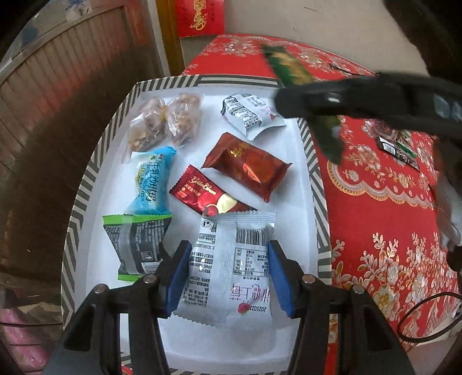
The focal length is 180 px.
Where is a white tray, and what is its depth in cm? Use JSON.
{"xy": [87, 179], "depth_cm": 13.6}
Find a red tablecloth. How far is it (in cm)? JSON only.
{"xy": [375, 208], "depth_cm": 16.0}
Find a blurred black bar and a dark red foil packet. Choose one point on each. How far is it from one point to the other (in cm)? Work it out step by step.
Blurred black bar: pixel (361, 98), depth ≈ 4.7 cm
Dark red foil packet: pixel (205, 193), depth ≈ 15.3 cm
Difference in the image plane ≈ 8.2 cm
Depth difference = 15.3 - 4.7 = 10.6 cm
Total distance = √(difference in the image plane² + depth difference²) = √(8.2² + 10.6²) = 13.4 cm
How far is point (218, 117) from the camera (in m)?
0.20
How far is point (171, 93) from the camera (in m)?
0.21
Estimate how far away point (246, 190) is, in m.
0.16
